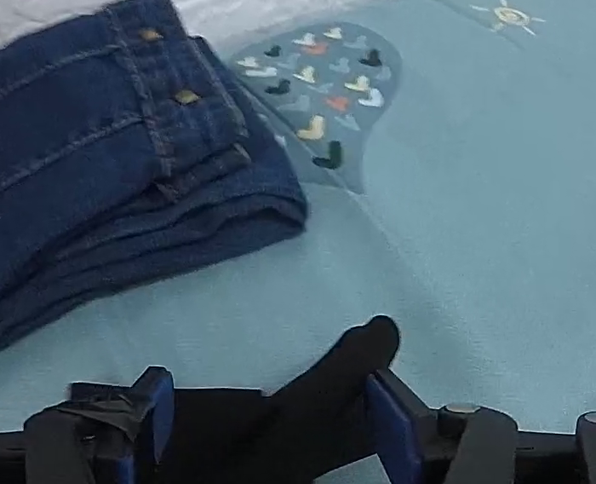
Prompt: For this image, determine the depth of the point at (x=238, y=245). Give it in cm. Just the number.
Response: 23.1

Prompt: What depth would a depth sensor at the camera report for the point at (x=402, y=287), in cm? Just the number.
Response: 22.1

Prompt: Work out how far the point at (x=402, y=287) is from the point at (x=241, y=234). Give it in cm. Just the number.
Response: 6.1

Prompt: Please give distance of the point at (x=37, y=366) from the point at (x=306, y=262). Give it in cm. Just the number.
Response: 10.3

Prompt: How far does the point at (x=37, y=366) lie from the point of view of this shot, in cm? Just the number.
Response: 20.5

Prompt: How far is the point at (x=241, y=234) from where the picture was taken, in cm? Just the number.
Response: 23.0

